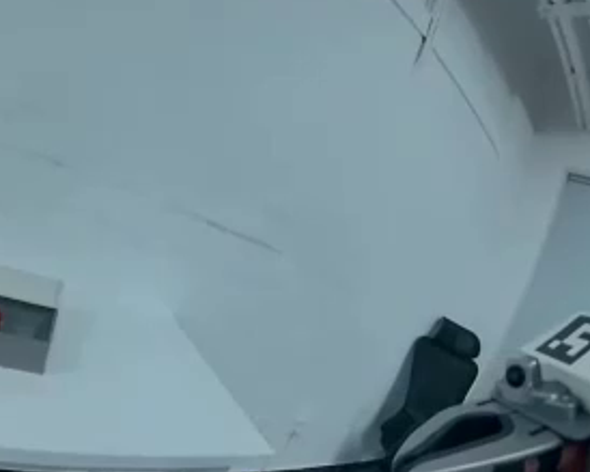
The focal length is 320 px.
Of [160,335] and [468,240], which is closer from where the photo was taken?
[160,335]

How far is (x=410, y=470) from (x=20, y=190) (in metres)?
0.841

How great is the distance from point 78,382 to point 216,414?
22.7 cm

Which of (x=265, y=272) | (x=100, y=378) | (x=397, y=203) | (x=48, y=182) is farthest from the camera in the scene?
(x=397, y=203)

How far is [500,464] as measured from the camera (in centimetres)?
15.2

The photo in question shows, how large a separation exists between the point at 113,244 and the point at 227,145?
0.393 metres

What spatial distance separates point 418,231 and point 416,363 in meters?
0.693

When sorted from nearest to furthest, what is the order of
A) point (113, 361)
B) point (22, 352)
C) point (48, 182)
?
point (22, 352), point (113, 361), point (48, 182)

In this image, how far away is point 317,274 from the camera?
1138 mm

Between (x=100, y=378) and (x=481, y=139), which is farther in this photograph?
(x=481, y=139)

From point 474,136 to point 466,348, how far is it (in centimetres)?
107.0

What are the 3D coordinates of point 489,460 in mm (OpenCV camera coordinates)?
(124, 122, 154)

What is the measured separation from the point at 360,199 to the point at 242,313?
0.574 metres

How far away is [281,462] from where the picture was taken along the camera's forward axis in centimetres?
127.4

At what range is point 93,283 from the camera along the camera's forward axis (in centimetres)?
70.9

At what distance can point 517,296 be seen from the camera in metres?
2.116

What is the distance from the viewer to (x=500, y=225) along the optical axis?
74.31 inches

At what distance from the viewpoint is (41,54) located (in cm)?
57.4

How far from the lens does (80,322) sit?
0.546 metres

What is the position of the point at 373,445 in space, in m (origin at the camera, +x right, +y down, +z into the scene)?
(0.524, 1.207, 1.682)

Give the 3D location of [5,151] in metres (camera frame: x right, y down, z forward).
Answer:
(-0.608, -0.228, 0.555)

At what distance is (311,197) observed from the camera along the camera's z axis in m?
1.060

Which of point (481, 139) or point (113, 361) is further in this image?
point (481, 139)
